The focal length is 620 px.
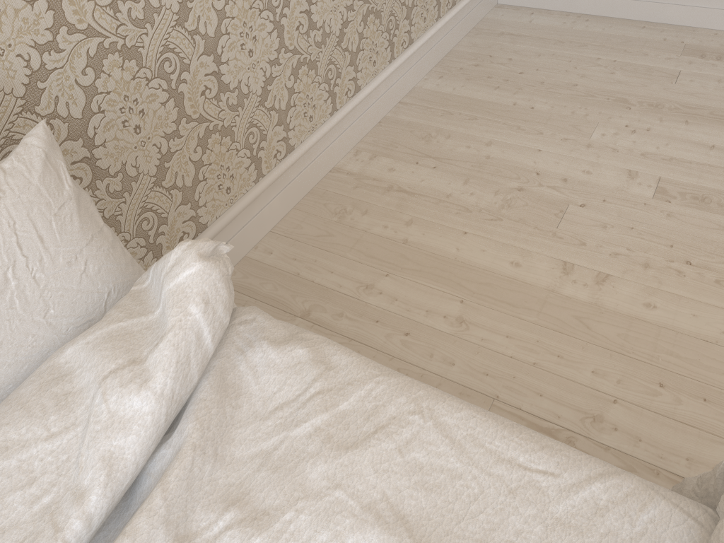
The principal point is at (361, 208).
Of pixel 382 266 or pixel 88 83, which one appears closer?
pixel 88 83

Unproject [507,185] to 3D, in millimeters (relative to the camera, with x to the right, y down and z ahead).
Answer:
(422, -67, 1811)

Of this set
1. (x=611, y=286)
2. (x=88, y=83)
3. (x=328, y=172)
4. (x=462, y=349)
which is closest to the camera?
(x=88, y=83)

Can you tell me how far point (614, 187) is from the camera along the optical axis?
1.76m

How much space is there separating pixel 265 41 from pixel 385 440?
112cm

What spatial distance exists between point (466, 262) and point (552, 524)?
0.99 meters

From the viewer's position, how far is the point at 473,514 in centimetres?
63

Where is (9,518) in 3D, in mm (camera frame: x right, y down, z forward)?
(-344, 303, 609)

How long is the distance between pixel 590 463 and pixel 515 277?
2.88 ft

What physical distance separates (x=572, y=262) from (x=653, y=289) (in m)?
0.19

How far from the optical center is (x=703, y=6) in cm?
243

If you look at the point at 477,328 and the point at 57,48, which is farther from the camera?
the point at 477,328

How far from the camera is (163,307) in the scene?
2.40 feet

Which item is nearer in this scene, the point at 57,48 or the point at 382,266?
the point at 57,48

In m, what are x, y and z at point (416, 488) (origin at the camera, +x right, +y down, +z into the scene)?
(0.06, 0.29, 0.65)

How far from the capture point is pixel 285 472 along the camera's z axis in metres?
0.67

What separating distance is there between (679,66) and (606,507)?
80.0 inches

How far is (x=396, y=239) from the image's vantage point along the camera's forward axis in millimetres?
1676

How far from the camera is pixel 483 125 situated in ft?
6.80

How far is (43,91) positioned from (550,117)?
60.9 inches

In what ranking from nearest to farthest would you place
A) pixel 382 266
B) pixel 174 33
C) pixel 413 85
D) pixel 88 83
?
pixel 88 83 < pixel 174 33 < pixel 382 266 < pixel 413 85

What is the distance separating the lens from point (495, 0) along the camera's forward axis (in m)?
2.82

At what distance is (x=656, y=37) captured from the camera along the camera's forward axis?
96.2 inches
